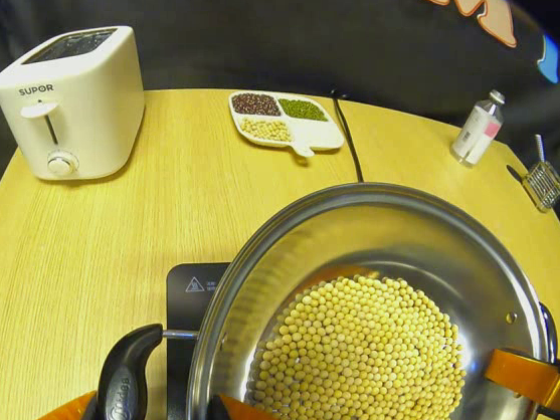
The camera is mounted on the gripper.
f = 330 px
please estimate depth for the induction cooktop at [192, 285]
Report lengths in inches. about 8.5 inches
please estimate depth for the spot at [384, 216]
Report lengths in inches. about 8.7 inches
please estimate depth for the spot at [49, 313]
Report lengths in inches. about 8.0 inches
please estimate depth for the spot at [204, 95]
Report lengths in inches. about 20.1 inches
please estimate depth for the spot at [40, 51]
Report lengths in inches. about 10.1 inches
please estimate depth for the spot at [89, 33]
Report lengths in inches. about 12.6 inches
